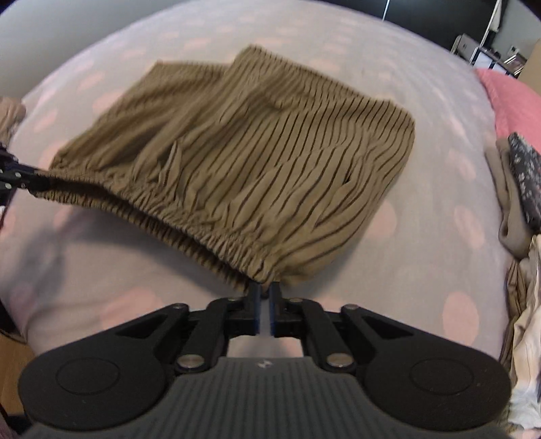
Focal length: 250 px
the spot at (476, 261) z-depth (inches)	10.2
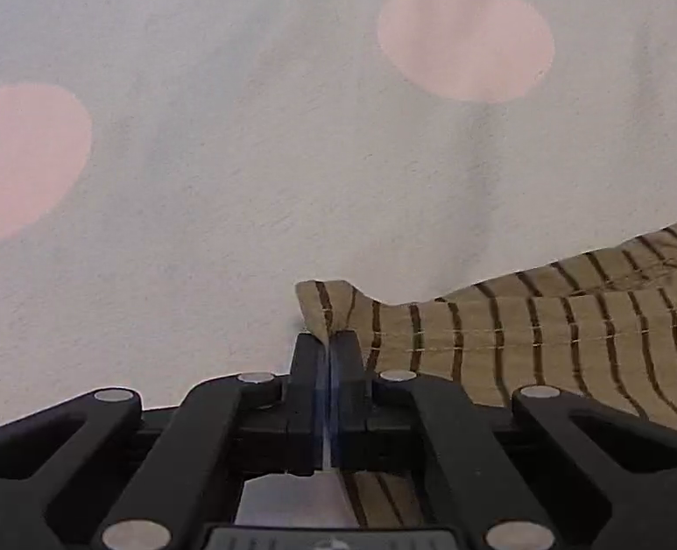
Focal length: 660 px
the spot at (610, 474) z-depth (inches)	2.9
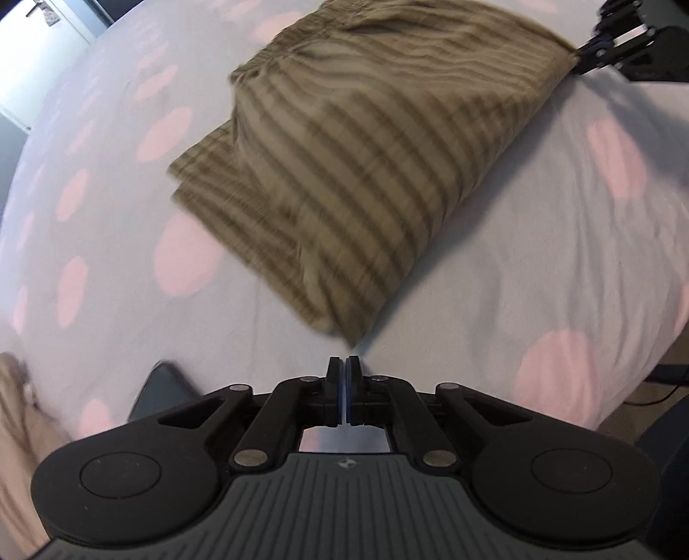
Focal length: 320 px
the spot at (415, 141) z-depth (inches)	5.9
